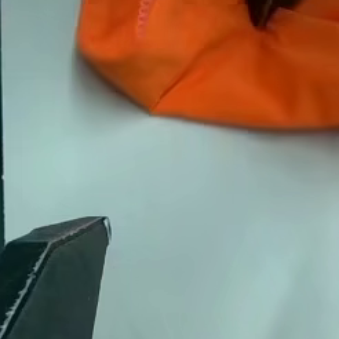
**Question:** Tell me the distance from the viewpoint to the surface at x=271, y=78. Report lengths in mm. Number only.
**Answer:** 186

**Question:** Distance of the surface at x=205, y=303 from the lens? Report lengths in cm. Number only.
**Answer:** 16.6

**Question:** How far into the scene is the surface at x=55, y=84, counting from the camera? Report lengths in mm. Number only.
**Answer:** 172

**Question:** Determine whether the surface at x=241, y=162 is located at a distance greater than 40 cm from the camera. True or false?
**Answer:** False

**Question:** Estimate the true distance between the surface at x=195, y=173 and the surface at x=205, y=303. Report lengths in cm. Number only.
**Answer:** 4.1

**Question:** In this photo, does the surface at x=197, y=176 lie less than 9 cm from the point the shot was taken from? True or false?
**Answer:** False

